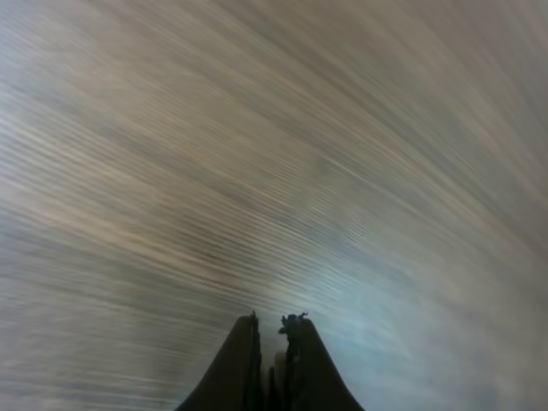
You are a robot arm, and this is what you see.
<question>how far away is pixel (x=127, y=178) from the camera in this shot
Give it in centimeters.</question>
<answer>roughly 17.5 centimeters</answer>
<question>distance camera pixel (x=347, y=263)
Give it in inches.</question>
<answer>roughly 9.8 inches</answer>
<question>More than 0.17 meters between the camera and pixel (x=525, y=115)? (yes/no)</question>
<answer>yes</answer>
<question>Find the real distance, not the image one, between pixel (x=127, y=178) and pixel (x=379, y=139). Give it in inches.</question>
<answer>roughly 6.8 inches</answer>
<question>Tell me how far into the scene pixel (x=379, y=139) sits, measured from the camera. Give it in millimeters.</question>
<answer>roughly 265 millimeters</answer>
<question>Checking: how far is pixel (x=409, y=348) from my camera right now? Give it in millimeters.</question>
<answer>roughly 287 millimeters</answer>
